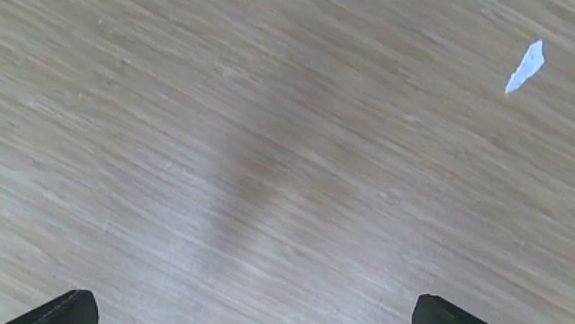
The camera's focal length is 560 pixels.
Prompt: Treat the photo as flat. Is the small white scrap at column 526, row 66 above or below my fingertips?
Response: Above.

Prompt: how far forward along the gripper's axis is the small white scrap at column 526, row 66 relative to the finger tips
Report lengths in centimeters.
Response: 16.2

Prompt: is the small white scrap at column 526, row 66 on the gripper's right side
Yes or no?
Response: Yes.

